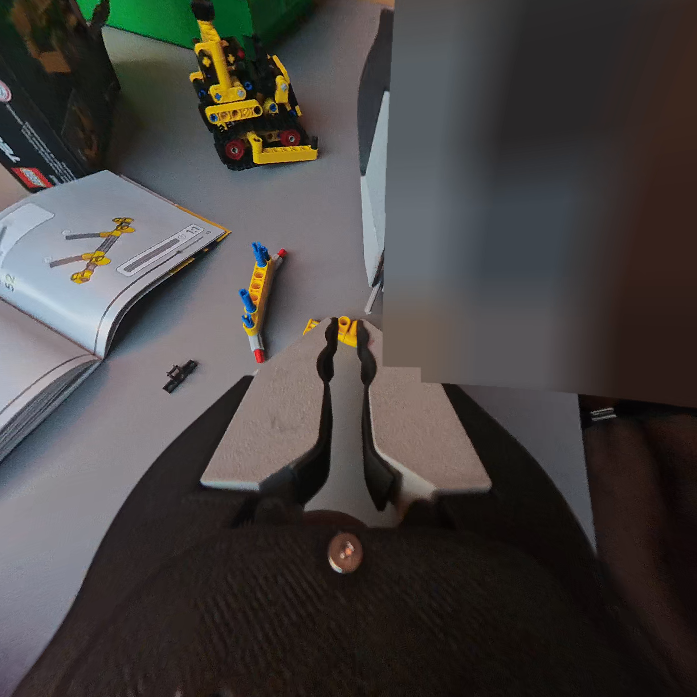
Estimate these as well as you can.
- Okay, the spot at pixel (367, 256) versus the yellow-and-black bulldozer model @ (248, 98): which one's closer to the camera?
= spot at pixel (367, 256)
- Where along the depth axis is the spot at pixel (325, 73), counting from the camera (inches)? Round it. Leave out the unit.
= 12
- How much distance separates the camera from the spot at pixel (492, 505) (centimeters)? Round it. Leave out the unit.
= 6
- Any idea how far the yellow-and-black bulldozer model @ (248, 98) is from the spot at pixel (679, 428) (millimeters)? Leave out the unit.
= 353
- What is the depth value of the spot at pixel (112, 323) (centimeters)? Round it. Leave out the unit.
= 16
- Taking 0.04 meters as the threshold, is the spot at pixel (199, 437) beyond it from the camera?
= Yes.
